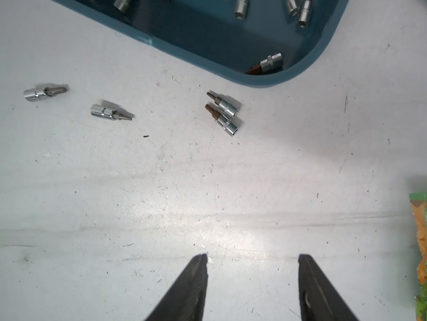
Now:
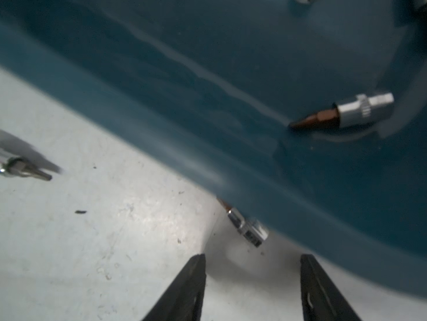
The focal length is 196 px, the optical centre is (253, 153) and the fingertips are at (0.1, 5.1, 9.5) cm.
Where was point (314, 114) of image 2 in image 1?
[251, 68]
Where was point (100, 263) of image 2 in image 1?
[157, 162]
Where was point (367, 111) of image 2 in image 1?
[272, 62]
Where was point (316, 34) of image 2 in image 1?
[249, 32]
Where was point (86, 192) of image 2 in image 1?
[148, 125]
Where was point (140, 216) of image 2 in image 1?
[176, 133]
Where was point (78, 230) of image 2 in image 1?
[145, 146]
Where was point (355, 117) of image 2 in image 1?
[268, 66]
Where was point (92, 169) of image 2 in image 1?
[150, 113]
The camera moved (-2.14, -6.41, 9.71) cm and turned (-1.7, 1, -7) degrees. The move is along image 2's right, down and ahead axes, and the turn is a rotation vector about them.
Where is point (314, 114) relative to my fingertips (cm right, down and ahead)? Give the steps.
Same point in image 1: (251, 68)
Lens distortion: small
Corrected for the turn = (251, 68) rotated by (1.7, -1, 7) degrees = (258, 61)
Parallax in x = 258 - 314 = -56 px
Pixels from centre = 258 - 253 = 5 px
Depth = (focal length · move right - pixels from centre · move ahead) / parallax = (196 · (-2.14) - 5 · 9.71) / (-56) = (-419.44 - 48.55) / (-56) = -467.99 / (-56) = 8.4 cm
Right of the camera = (x - centre x) · depth / focal length = (314 - 253) · 8.4 / 196 = 2.6 cm
Down from the camera = (y - centre y) · depth / focal length = (114 - 153) · 8.4 / 196 = -1.7 cm
Offset = (right, down, depth) - fingertips = (2.6, -1.7, 8.4) - (0.1, 5.1, 9.5) = (2.5, -6.8, -1.1) cm
Between the fingers? no
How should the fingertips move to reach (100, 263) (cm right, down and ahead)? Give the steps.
Same point in image 1: (157, 162)
Lens distortion: small
Corrected for the turn = (157, 162) rotated by (1.7, -1, 7) degrees = (153, 144)
Parallax in y = 144 - 263 = -119 px
Pixels from centre = 144 - 153 = -9 px
Depth = (focal length · move down - pixels from centre · move ahead) / parallax = (196 · (-6.41) - (-9) · 9.71) / (-119) = (-1256.36 - (-87.39)) / (-119) = -1168.97 / (-119) = 9.8 cm
Right of the camera ≈ -7.7 cm
Down from the camera ≈ 5.1 cm
Offset = (right, down, depth) - fingertips = (-7.7, 5.1, 9.8) - (0.1, 5.1, 9.5) = (-7.8, 0.0, 0.3) cm
Between the fingers? no
